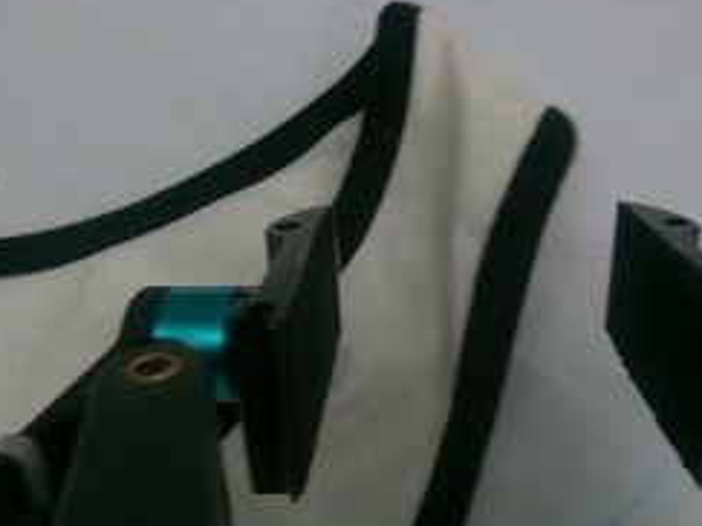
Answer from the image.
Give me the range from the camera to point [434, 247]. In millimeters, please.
125 mm
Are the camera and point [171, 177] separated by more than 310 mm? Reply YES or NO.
NO
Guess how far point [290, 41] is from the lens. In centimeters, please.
15.4 cm
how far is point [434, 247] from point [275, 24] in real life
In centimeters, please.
7.3 cm
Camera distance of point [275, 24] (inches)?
6.2 in
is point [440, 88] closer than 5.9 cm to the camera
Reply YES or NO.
NO
